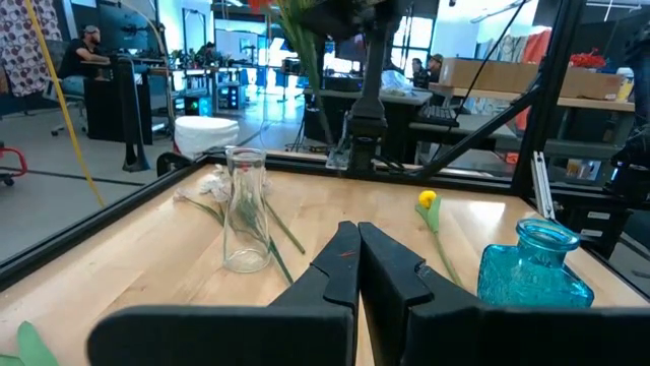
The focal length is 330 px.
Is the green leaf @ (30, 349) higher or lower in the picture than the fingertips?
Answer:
lower
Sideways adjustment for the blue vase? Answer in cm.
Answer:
right 15.0 centimeters
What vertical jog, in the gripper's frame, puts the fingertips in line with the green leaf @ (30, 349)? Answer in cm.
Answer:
down 16.6 centimeters
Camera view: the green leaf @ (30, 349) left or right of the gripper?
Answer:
left
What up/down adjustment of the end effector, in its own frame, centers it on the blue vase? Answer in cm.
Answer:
down 10.4 centimeters
